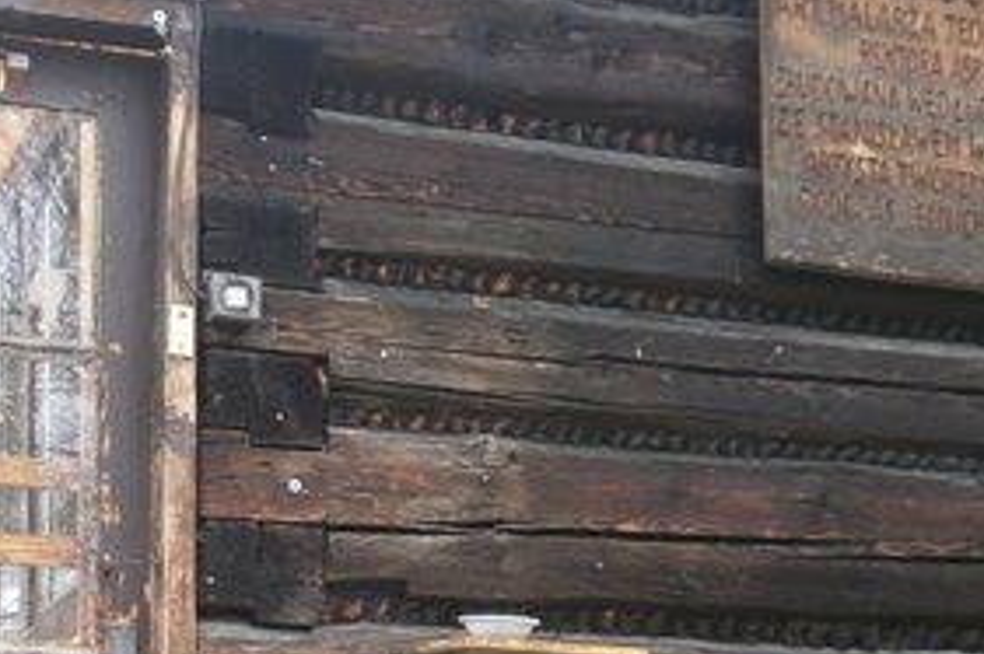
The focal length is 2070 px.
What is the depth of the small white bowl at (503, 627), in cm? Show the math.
Edges: (459, 625), (539, 625)
Actual size ≈ 12.5 cm
Size in pixels = 539 - 459 = 80 px
Distance = focal length · actual size / size in pixels = 2070 · 12.5 / 80 = 323.4 cm
